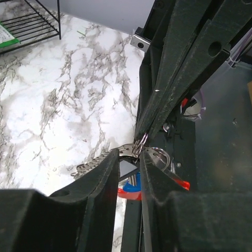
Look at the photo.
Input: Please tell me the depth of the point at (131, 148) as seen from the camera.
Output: 15.8cm
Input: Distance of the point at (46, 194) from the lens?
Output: 38.4cm
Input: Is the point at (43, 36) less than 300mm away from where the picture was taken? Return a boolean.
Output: false
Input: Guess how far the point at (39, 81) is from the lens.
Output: 50.6cm
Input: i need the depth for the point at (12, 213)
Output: 3.3cm
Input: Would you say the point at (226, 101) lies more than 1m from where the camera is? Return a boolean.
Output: false
